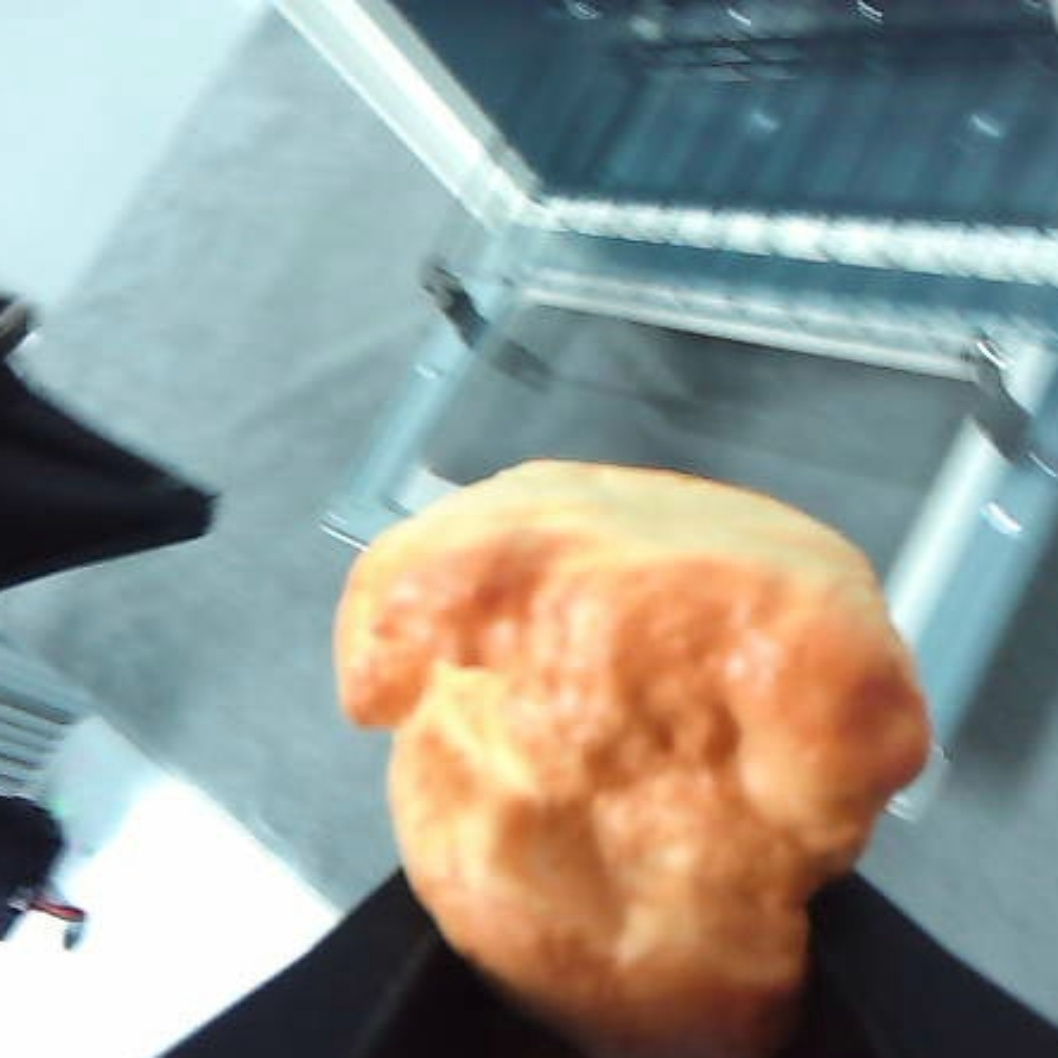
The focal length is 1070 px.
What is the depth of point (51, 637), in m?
0.623
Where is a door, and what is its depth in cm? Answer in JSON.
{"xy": [1004, 513], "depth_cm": 31.6}
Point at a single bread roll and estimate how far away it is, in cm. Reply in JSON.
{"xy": [632, 754], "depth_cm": 7.9}
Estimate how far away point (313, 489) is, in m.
0.553
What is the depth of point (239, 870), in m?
0.464
